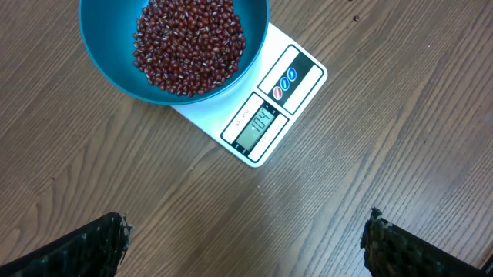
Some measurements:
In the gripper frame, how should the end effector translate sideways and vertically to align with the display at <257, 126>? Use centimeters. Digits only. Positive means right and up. (+1.2, -4.6)
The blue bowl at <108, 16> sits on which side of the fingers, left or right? left
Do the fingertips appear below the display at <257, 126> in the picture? yes
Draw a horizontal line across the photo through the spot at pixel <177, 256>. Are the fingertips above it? yes
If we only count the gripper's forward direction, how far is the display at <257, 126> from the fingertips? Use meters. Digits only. 0.205
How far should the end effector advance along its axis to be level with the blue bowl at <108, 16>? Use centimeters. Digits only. 20.6
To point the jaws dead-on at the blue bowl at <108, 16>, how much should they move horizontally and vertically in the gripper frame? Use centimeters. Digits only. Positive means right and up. (-13.9, +7.3)
